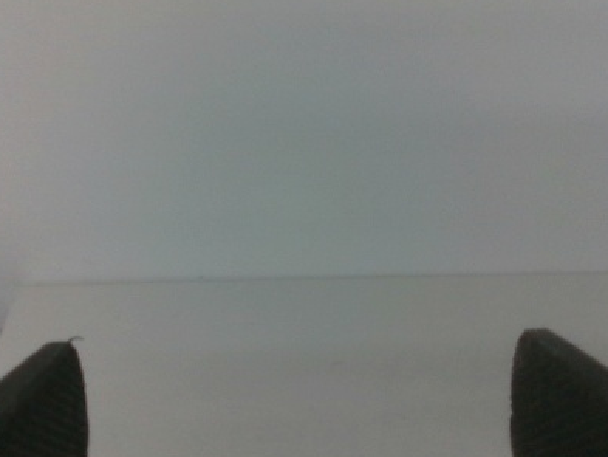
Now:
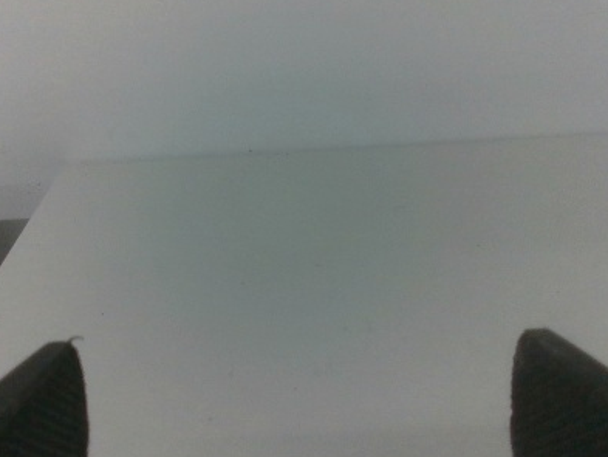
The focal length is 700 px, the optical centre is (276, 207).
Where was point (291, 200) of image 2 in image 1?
[237, 350]
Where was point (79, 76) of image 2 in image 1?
[39, 218]
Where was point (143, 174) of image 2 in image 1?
[98, 308]
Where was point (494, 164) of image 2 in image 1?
[421, 312]
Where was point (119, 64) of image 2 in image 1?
[79, 209]
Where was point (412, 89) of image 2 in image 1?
[351, 237]
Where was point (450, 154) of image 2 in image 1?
[383, 296]
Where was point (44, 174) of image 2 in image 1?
[1, 297]
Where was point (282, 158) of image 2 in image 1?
[230, 294]
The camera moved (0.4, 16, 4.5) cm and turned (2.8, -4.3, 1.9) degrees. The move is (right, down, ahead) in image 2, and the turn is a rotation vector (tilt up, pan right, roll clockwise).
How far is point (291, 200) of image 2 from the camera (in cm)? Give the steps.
Same point in image 1: (237, 350)
Lens distortion: small
Corrected for the turn = (237, 350) rotated by (-2.8, 4.3, -1.9) degrees = (295, 386)
Disparity in y = 386 - 200 = 186 px
Pixels from centre = 386 - 207 = 179 px
Depth = (focal length · move down - pixels from centre · move ahead) / disparity = (700 · 16 - 179 · 4.5) / 186 = (11200 - 805.5) / 186 = 10394.5 / 186 = 55.9 cm
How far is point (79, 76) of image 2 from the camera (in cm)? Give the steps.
Same point in image 1: (39, 218)
Lens distortion: small
Corrected for the turn = (39, 218) rotated by (-2.8, 4.3, -1.9) degrees = (97, 259)
Disparity in y = 259 - 76 = 183 px
Pixels from centre = 259 - 207 = 52 px
Depth = (focal length · move down - pixels from centre · move ahead) / disparity = (700 · 16 - 52 · 4.5) / 183 = (11200 - 234) / 183 = 10966 / 183 = 59.9 cm
